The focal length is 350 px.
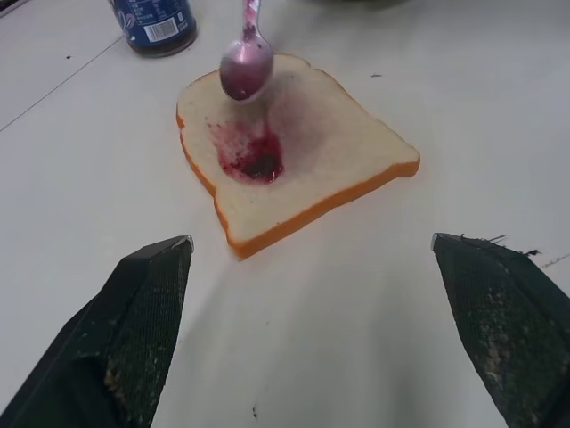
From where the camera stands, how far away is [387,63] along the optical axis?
0.239 m

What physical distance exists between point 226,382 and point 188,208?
92 mm

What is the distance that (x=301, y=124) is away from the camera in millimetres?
200

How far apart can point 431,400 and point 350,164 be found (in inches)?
4.33

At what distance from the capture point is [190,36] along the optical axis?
279 millimetres

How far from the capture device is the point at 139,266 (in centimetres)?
7.6

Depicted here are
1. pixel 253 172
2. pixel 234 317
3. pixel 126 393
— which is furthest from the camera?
pixel 253 172

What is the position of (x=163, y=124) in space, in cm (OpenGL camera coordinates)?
(-8.0, 6.0, -23.2)

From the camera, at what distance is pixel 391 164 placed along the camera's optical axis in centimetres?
17.9

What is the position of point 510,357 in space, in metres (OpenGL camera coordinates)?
(0.045, -0.028, -0.069)

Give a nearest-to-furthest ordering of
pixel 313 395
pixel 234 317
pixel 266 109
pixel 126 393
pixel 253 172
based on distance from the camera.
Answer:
pixel 126 393
pixel 313 395
pixel 234 317
pixel 253 172
pixel 266 109

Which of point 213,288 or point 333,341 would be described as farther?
point 213,288

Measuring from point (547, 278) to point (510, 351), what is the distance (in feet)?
0.053

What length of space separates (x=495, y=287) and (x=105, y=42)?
34.6 centimetres

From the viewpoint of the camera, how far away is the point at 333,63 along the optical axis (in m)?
0.246

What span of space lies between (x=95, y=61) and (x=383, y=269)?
282 millimetres

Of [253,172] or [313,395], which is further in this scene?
[253,172]

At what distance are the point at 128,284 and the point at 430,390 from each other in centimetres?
11.1

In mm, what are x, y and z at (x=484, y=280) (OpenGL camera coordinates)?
(45, -14, -78)

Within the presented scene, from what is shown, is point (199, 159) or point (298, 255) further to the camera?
point (199, 159)

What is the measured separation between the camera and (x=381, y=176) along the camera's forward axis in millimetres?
179

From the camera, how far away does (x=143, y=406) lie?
2.71 inches

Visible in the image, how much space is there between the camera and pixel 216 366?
14.2 centimetres
